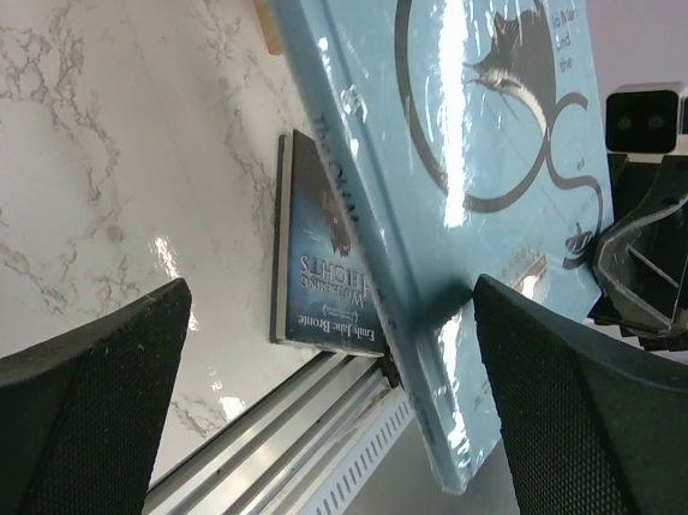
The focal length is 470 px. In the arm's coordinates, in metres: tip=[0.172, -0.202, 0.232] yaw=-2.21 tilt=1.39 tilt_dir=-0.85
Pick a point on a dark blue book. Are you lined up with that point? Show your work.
Dark blue book: at (323, 310)
Spot straight below the gripper: (328, 287)
Gap right in the picture ≈ 0.223 m
Gap up in the picture ≈ 0.069 m, after correcting for the viewing angle (in raw pixels, the point is below the landing spot)
Picture right, in the arm's axes = (cos(yaw), sin(yaw)) = (cos(-2.21), sin(-2.21)) = (-0.597, -0.803)
Picture up, in the arm's axes = (-sin(yaw), cos(yaw)) = (0.803, -0.597)
Move = gap right × picture right + gap up × picture up = 0.223 × (-0.597, -0.803) + 0.069 × (0.803, -0.597) = (-0.078, -0.220) m
Target = tip + move = (0.172, -0.202) + (-0.078, -0.220) = (0.094, -0.422) m
Distance to move = √((-0.078)² + (-0.220)²) = 0.233 m
Lined up (within 0.02 m)? 0.233 ≥ 0.02, so no
